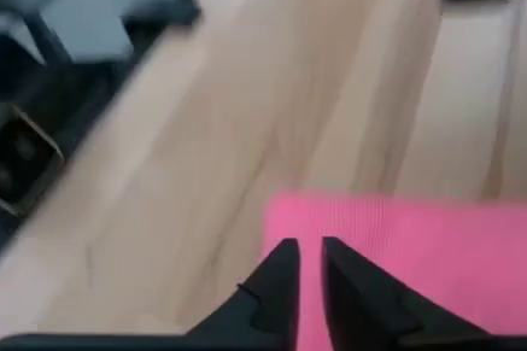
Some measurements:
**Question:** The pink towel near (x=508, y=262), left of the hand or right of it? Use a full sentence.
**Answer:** Horizontally, the pink towel is offset from the gripper to the right.

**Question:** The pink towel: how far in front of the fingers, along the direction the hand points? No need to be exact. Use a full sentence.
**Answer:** The axial distance from the jaws to the pink towel is 5 centimeters.

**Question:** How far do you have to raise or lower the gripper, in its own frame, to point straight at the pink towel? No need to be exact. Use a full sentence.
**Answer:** The up/down offset of the pink towel from the tool axis, in the tool frame, is 4 centimeters down.

